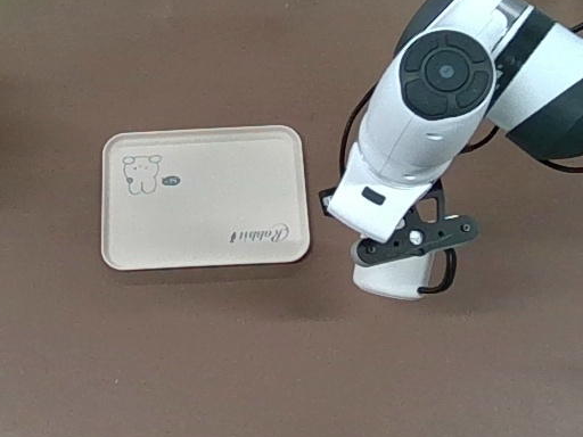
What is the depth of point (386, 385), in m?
1.031
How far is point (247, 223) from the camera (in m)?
1.118
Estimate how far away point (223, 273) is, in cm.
109.5
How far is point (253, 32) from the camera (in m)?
1.234
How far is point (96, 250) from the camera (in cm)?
110.9
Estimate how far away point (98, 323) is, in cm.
107.4
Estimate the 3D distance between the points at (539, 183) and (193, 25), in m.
0.596
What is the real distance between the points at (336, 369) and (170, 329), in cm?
24.0
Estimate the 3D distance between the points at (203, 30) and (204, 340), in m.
0.509
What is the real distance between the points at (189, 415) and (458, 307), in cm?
40.9
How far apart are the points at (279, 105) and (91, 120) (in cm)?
29.8
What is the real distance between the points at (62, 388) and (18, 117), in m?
0.434
